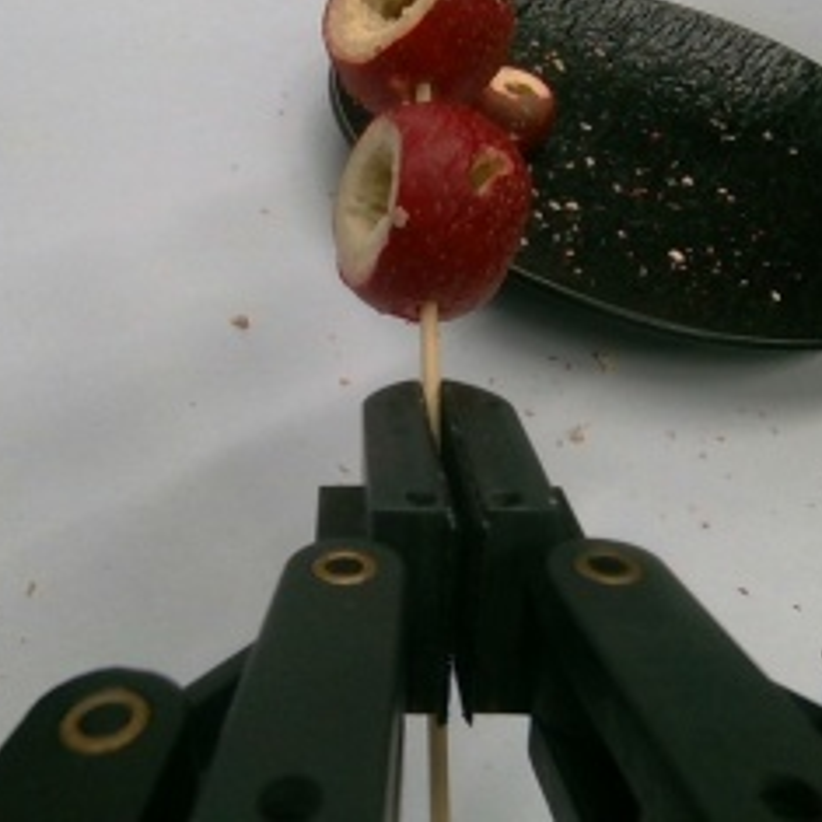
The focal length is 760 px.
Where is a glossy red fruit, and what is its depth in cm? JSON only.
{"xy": [438, 183], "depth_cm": 8.4}
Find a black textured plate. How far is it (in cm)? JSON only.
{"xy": [746, 222], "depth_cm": 24.4}
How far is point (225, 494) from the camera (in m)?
0.165
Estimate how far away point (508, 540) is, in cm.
7.7
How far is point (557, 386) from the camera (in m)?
0.199
